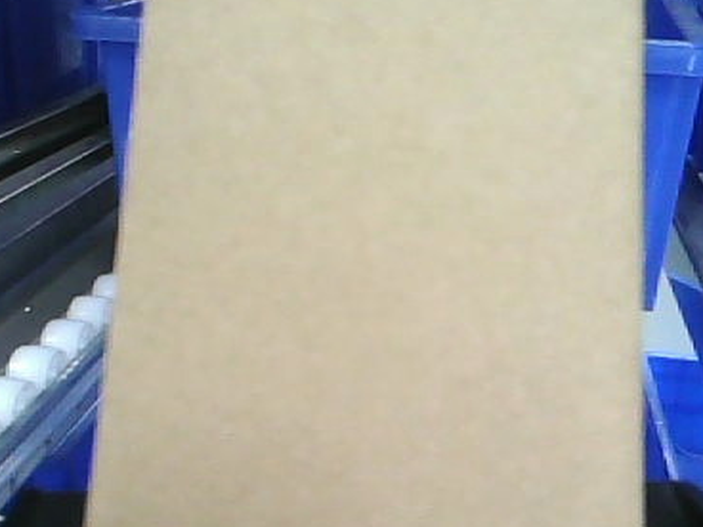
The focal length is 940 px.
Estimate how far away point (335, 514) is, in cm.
8.2
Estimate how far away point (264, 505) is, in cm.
8.2
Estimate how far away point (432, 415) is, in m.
0.081
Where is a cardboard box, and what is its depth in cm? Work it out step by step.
Position in the image: (371, 247)
Edge pixels: (113, 322), (639, 322)
Apparent span = 639 - 113 = 526 px
Real span: about 4.7 cm
Distance from the camera = focal length * real span / apparent span = 940 * 4.7 / 526 = 8.4 cm
